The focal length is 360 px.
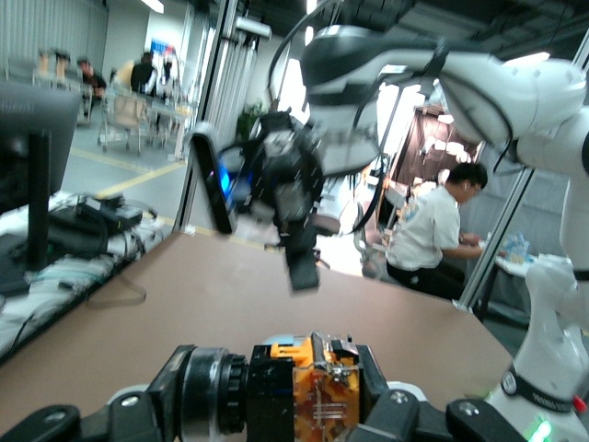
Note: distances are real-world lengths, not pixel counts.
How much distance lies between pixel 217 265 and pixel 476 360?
0.87m

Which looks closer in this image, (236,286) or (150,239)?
(236,286)

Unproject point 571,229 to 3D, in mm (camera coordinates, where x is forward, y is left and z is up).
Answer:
(552, -429, -7)

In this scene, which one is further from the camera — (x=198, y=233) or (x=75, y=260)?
(x=198, y=233)

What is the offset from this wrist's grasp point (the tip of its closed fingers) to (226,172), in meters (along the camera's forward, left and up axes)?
(0.172, 0.056, 0.112)

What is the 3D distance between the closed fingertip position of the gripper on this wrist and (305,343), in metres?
0.03

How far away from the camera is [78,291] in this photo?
0.85 meters

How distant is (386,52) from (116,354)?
0.71m

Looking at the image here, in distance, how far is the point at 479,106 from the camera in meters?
0.43

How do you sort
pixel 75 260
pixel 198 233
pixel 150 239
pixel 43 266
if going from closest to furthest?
pixel 43 266, pixel 75 260, pixel 150 239, pixel 198 233

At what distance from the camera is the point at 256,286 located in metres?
1.13

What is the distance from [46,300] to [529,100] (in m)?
0.97

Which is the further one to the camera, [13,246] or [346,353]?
[13,246]

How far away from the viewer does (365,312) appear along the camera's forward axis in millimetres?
1177

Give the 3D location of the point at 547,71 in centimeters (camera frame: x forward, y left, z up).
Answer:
(43.1, -30.4, 18.7)

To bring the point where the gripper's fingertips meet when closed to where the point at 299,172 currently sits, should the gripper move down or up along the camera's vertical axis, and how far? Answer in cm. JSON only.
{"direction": "up", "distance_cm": 11.0}

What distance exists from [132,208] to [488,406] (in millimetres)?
1391

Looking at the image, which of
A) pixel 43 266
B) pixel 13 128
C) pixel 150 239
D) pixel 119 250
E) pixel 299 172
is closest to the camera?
pixel 299 172

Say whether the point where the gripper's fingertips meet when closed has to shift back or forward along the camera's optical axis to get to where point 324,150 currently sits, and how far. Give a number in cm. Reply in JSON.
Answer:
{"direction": "forward", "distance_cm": 25.0}

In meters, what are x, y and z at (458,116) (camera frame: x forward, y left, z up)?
(0.458, -0.208, 0.140)

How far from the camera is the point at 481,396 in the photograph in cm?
90.5

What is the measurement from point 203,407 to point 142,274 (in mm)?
980

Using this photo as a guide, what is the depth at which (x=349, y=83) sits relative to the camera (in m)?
0.39

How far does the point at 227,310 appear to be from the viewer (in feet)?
3.13

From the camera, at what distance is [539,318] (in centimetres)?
82.8

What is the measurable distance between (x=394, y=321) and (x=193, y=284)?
25.55 inches

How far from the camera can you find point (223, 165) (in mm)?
331
